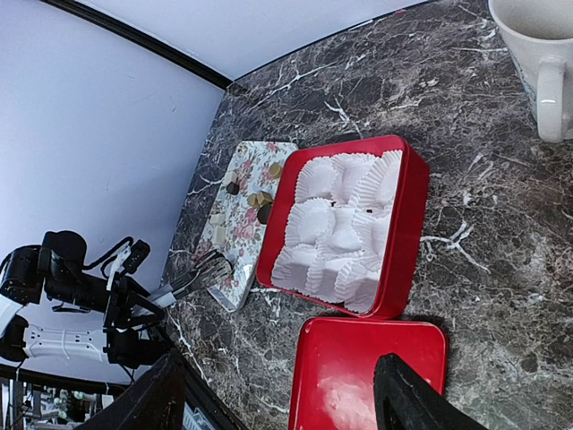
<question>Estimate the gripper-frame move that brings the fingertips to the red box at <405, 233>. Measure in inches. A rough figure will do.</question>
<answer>right: 5, down: 2, forward: 7</answer>
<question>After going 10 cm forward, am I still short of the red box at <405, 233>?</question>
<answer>Yes</answer>
